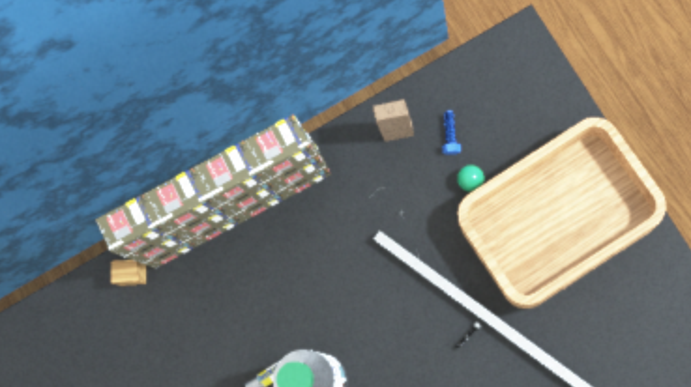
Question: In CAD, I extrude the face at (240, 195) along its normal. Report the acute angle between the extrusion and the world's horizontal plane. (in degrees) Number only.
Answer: 0

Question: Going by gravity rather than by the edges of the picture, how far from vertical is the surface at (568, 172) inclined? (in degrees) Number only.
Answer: 90

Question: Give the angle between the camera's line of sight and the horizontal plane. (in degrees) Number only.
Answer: 76

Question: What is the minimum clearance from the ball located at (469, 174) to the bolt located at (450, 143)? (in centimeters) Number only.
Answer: 1.8

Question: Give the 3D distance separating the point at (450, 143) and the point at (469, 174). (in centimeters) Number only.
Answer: 4.3

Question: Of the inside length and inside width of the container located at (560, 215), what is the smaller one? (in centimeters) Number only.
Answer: 10.4

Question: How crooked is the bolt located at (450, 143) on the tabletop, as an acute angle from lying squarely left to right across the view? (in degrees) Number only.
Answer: 87

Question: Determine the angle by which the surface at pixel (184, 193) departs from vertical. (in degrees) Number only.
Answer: 90

